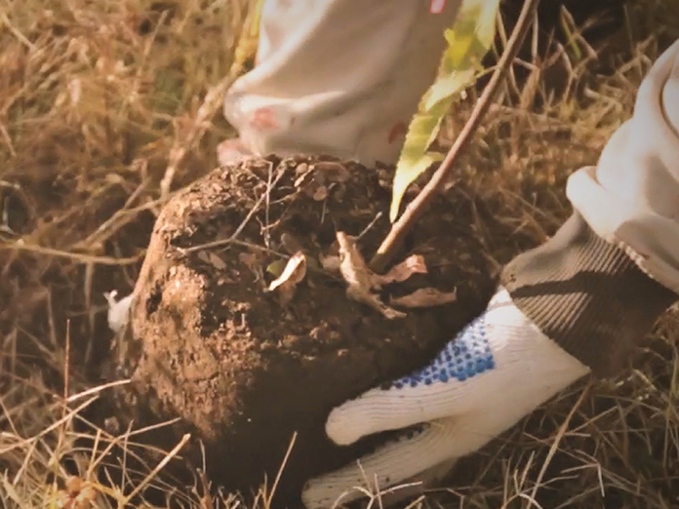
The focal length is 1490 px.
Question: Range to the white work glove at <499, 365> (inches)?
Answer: about 30.1 inches

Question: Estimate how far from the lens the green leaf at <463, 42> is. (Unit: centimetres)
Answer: about 73.6 centimetres

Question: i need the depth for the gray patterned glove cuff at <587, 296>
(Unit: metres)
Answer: about 0.749 metres

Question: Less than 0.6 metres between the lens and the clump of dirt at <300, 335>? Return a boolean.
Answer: false

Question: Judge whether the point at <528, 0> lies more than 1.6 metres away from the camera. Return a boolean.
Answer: false

